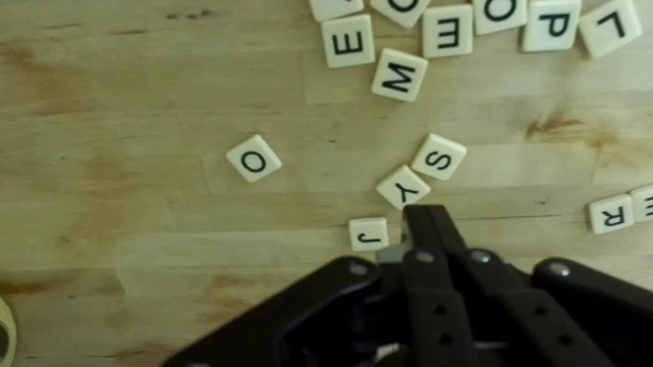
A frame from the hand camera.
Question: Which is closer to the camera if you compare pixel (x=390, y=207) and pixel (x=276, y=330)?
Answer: pixel (x=276, y=330)

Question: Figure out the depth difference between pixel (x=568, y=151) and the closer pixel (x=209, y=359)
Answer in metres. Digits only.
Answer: 0.125

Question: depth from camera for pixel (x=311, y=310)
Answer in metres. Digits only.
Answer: 0.103

